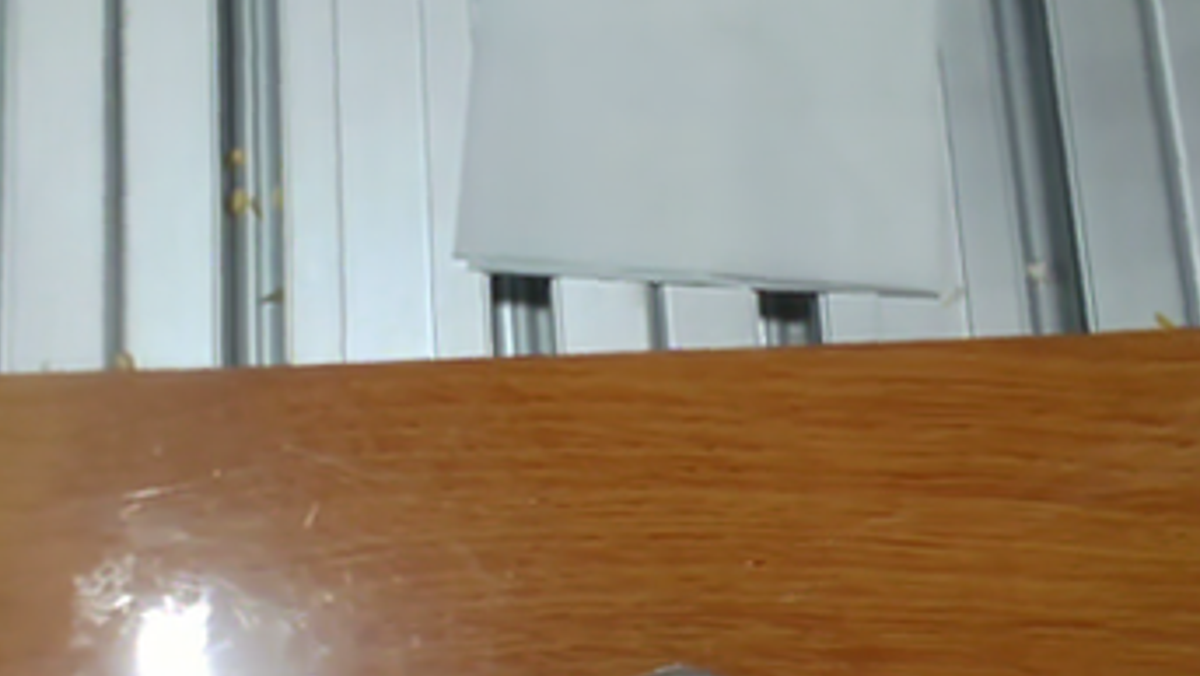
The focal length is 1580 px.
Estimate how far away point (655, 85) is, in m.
0.273
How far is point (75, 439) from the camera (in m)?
0.254
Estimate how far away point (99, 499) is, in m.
0.252
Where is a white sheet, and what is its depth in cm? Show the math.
Location: (715, 43)
Edges: (474, 64), (935, 64)
Apparent size = 935 − 474 = 461 px
Real size ≈ 8.1 cm
Distance = focal length × real size / apparent size = 1580 × 8.1 / 461 = 27.8 cm
